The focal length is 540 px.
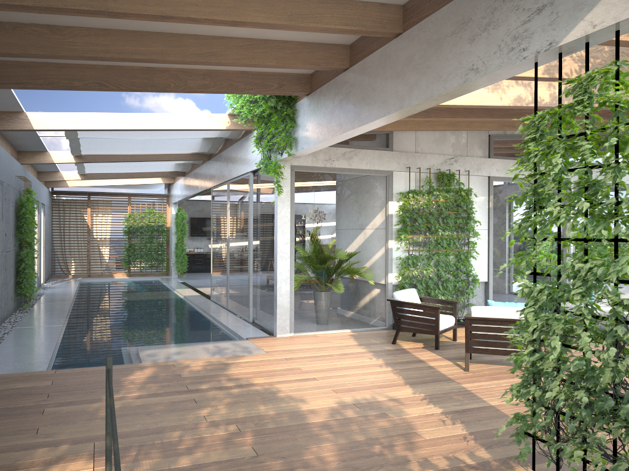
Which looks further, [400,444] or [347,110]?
[347,110]

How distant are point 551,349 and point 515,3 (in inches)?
88.2

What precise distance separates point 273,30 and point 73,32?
6.10ft

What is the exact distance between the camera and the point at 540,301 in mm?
3404

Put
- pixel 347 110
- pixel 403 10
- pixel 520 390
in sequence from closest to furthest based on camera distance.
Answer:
1. pixel 520 390
2. pixel 403 10
3. pixel 347 110

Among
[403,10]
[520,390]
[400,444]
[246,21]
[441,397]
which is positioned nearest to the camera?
[520,390]

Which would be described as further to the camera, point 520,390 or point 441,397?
point 441,397

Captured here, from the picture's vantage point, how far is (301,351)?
734 centimetres

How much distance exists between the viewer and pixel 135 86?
630 centimetres

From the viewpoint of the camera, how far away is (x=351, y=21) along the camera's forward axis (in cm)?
477

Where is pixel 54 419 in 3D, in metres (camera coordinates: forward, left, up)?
(4.58, 2.18, -1.55)

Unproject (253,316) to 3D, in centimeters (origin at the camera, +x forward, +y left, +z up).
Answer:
(992, 110, -147)

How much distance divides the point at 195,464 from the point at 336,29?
3.66 metres

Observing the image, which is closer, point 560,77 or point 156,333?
point 560,77

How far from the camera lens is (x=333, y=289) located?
8.76m

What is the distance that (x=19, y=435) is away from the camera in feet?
13.9

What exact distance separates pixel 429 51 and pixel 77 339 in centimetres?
691

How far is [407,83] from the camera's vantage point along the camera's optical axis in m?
4.84

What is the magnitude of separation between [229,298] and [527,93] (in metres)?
6.97

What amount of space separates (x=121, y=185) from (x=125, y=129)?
12193 millimetres

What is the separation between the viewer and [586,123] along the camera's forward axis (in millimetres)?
3188

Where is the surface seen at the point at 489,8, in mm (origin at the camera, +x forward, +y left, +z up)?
(3836, -1231, 1603)

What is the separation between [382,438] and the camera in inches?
166
